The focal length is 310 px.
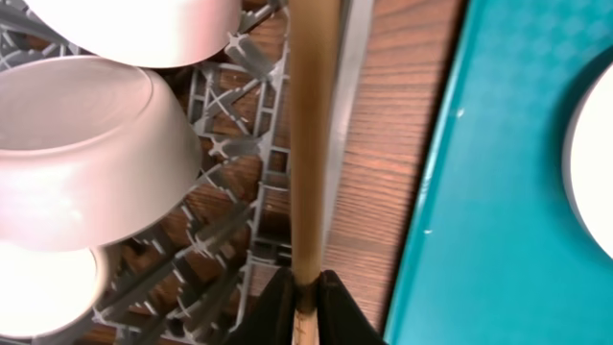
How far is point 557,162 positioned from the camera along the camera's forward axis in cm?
23.3

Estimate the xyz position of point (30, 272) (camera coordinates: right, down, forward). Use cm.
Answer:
(-13.6, 4.9, 15.2)

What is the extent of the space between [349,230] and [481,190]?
0.347 ft

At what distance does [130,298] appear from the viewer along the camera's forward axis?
0.638ft

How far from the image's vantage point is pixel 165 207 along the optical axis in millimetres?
165

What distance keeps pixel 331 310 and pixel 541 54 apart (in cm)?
25.8

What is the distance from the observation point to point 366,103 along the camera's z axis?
0.240 metres

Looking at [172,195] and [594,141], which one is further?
[594,141]

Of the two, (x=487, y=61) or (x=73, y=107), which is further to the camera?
(x=487, y=61)

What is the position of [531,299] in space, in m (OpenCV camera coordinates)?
(0.180, 0.101, 0.245)

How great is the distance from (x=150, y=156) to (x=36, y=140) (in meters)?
0.044

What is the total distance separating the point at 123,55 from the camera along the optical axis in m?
0.154

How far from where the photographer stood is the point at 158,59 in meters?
0.160

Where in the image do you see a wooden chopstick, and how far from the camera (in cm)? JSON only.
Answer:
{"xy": [311, 143], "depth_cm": 6.6}

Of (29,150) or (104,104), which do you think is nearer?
(29,150)

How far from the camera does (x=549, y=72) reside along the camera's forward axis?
22.6cm

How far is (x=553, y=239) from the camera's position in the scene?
239 mm

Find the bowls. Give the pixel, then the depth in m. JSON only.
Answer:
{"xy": [85, 152], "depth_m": 0.134}

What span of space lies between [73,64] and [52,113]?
0.041m
